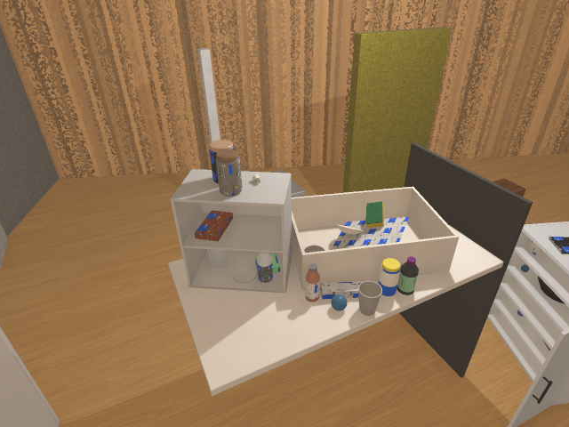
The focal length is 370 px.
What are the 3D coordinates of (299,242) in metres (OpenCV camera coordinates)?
(0.057, 0.107, 1.371)

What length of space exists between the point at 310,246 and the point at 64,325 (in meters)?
1.72

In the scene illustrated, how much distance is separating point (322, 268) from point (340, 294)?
0.12 meters

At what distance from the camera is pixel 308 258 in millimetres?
1320

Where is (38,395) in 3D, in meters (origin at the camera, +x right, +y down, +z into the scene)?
(-1.042, 0.776, 1.657)

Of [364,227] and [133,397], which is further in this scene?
[133,397]

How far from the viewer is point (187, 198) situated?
1.22 meters

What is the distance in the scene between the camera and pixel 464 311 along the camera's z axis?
178.3 cm

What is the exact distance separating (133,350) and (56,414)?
1.397 feet

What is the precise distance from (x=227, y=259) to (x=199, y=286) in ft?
0.51

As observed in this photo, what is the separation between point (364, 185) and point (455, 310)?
1266 mm

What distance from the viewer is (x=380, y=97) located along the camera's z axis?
2.52 meters

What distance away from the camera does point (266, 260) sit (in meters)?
1.36

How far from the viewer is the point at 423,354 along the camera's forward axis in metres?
2.05

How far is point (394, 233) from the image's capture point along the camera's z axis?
149.1 centimetres

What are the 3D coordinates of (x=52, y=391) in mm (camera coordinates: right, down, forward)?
(-1163, 898, 1951)

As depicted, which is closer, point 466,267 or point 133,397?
point 466,267

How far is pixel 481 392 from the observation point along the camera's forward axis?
6.068 feet

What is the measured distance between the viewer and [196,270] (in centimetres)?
148.4

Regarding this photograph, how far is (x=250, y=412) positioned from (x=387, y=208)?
117.8cm
